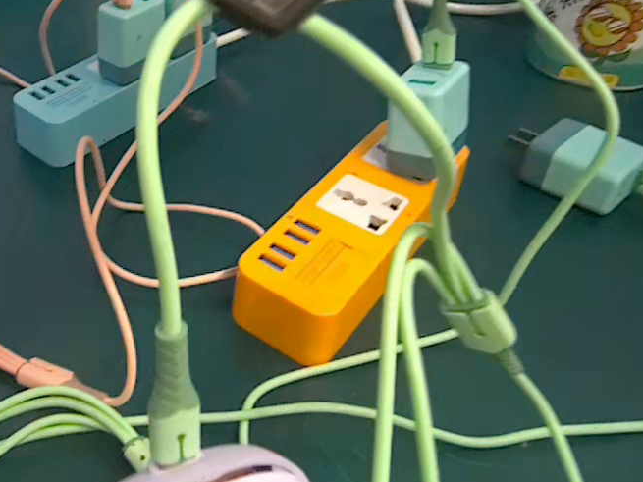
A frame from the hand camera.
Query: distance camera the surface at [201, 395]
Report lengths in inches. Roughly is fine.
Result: approximately 11 inches
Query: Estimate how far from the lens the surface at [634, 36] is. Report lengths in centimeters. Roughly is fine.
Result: approximately 50 centimeters
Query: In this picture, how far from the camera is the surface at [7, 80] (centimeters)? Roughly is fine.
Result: approximately 43 centimeters
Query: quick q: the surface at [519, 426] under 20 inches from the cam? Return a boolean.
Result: true
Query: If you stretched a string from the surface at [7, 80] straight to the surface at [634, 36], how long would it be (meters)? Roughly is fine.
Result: approximately 0.41 meters
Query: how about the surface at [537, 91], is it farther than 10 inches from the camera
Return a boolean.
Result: true
